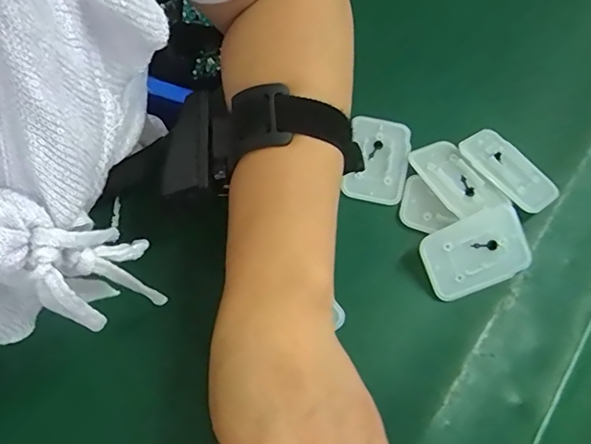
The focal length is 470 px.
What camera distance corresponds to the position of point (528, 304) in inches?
11.22

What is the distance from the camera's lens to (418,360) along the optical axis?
0.881 feet

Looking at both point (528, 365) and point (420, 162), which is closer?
point (528, 365)

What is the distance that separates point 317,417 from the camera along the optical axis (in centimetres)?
19.5

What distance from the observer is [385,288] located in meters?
0.291

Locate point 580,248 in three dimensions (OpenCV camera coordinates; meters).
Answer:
(0.185, 0.018, 0.303)

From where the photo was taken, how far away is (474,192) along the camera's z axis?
0.307 metres

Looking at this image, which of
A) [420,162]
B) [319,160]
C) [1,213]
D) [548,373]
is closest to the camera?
[1,213]

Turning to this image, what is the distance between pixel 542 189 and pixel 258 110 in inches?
7.85

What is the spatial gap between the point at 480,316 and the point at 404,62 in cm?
119.5

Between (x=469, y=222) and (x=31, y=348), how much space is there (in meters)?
0.277

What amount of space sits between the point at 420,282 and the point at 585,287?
0.102 metres

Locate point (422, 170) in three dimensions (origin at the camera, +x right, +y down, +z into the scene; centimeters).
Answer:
(8.7, -3.6, 32.0)

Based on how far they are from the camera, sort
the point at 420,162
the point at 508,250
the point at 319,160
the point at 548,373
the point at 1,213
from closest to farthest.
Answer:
1. the point at 1,213
2. the point at 319,160
3. the point at 548,373
4. the point at 508,250
5. the point at 420,162

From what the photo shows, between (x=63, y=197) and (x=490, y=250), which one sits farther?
(x=490, y=250)

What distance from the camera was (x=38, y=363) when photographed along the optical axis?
0.277 metres

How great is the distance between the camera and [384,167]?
0.327m

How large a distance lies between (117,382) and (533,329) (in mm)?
250

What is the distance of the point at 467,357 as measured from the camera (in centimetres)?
27.0

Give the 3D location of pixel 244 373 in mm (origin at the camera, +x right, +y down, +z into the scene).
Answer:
(-22, 64, 197)

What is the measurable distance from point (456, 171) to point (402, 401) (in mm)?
154

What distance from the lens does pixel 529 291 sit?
0.289 meters

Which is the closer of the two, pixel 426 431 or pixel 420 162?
pixel 426 431
